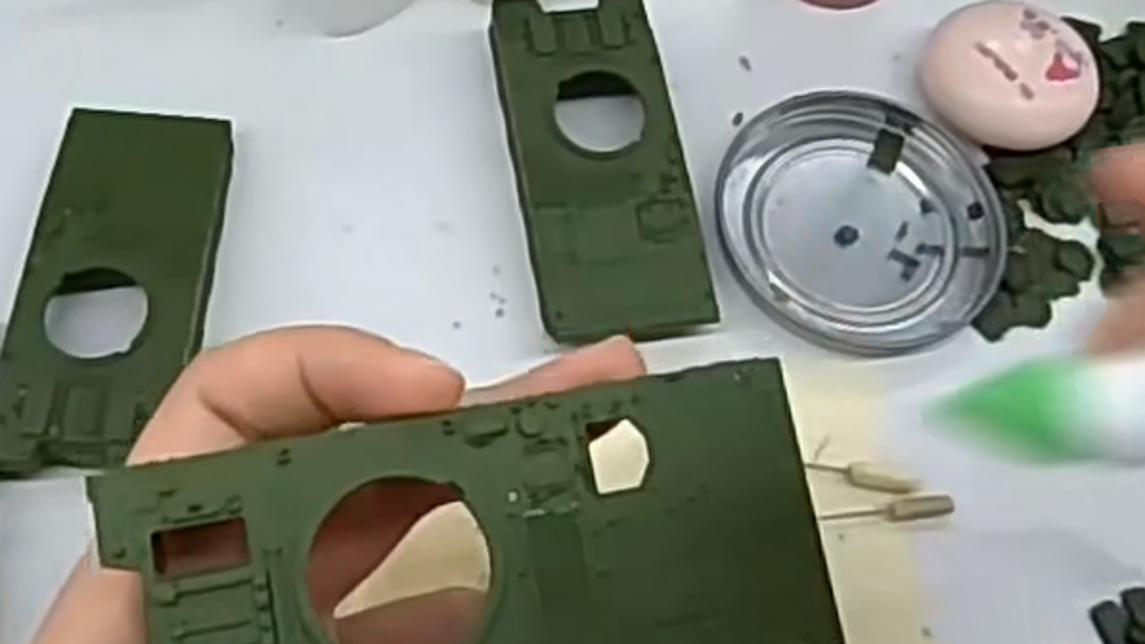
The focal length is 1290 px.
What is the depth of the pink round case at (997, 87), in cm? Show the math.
Endpoints: (916, 79), (1100, 79)
Real size: about 5.4 cm
Size in the image = 1100 - 916 = 184 px
Distance from the camera = focal length * real size / size in the image = 1290 * 5.4 / 184 = 37.9 cm
